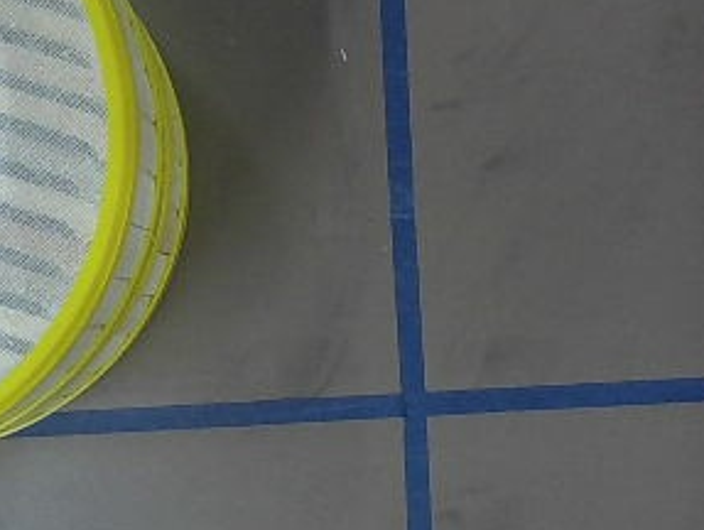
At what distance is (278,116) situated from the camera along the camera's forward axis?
0.47 m

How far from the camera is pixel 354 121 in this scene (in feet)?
1.53

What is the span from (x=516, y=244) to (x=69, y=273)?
0.18 metres

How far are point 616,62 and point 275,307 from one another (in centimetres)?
16.8

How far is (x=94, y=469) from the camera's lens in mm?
460

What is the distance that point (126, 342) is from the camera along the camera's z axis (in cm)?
44.1

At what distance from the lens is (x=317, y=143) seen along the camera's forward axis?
0.47 meters

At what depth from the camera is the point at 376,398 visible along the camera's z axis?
462mm

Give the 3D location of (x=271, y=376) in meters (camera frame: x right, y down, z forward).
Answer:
(-0.033, 0.046, 0.462)

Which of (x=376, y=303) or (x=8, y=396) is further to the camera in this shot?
(x=376, y=303)

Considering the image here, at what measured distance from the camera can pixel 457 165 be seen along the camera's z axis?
18.32 inches

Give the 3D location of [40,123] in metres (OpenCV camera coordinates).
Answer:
(-0.102, -0.046, 0.376)

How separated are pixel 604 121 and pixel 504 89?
1.67 inches

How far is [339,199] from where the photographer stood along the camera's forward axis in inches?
18.29

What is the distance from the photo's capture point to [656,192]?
46.5cm

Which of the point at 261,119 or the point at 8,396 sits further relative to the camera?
the point at 261,119

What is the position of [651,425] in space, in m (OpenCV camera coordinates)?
(0.122, 0.066, 0.462)

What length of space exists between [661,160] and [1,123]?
0.26 m

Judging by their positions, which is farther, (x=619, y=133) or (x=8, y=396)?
(x=619, y=133)

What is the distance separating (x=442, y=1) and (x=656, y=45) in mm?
87

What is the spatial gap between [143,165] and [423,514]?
193 millimetres
